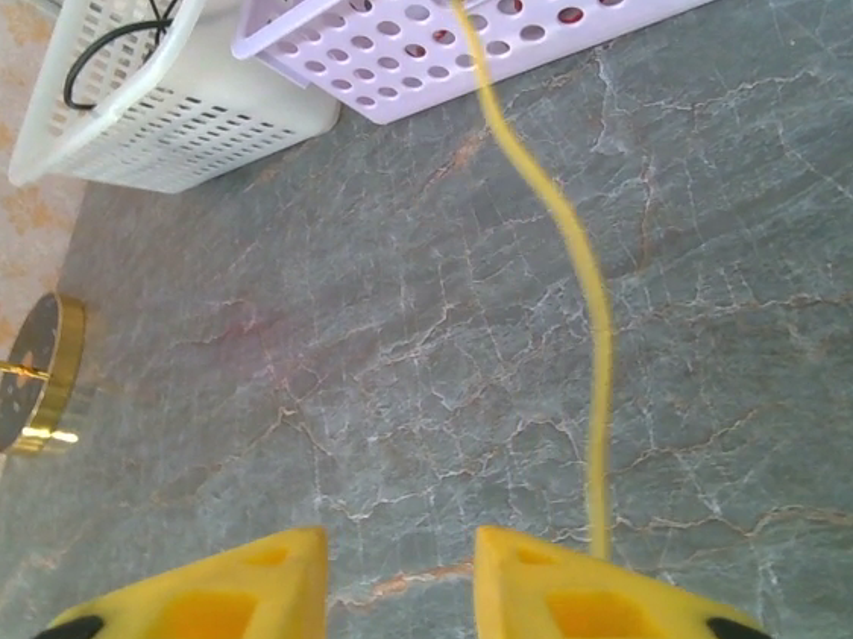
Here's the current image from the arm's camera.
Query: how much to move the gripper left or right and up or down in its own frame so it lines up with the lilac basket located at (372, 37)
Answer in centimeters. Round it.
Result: 1 cm left, then 8 cm up
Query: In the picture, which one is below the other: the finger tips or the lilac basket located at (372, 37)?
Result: the finger tips
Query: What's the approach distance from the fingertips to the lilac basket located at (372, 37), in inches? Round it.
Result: 7 in
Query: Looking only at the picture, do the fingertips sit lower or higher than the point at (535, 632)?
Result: higher
